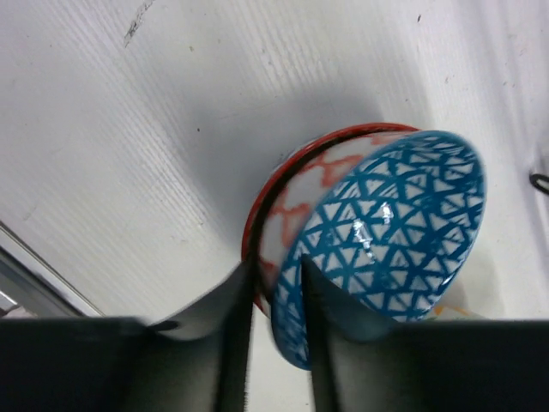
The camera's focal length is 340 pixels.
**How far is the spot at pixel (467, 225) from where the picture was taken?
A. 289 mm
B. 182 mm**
B

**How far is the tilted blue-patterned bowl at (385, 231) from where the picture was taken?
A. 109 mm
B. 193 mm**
B

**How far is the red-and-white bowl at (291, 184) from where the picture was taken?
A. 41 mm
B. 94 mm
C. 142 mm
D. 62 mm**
C

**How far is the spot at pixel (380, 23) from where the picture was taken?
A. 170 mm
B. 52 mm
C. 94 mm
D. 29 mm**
A

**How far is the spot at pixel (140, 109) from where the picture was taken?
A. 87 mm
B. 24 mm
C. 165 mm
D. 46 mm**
C

